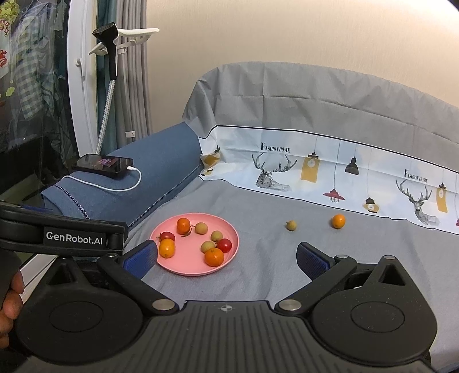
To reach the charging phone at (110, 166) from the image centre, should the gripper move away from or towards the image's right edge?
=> away from
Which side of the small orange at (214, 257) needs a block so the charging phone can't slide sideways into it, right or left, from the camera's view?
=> left
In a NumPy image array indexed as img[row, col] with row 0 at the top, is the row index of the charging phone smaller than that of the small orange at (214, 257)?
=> yes
